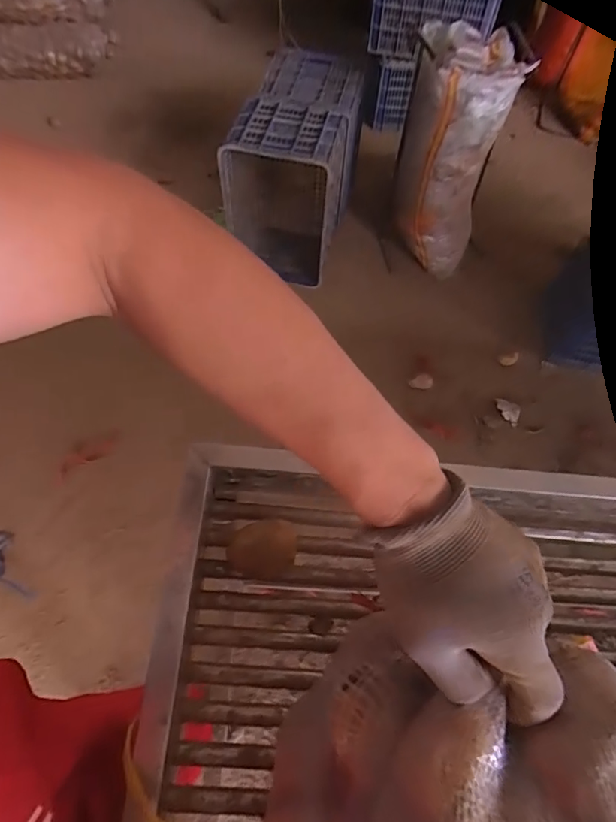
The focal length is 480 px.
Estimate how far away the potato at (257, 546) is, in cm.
47.7
